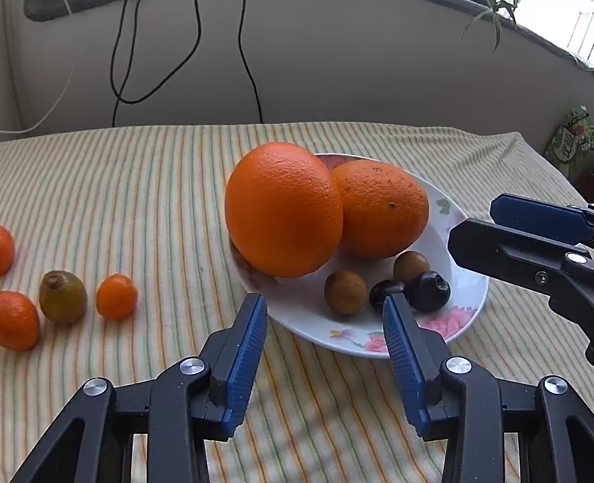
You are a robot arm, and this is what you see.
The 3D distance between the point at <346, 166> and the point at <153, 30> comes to 340 millimeters.
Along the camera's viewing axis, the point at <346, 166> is 215 millimeters out.
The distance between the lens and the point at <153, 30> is 346 millimeters.
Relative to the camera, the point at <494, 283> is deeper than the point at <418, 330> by 143 millimeters.
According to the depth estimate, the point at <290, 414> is 157 millimeters from the camera.
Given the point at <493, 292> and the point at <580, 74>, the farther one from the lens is the point at <580, 74>.
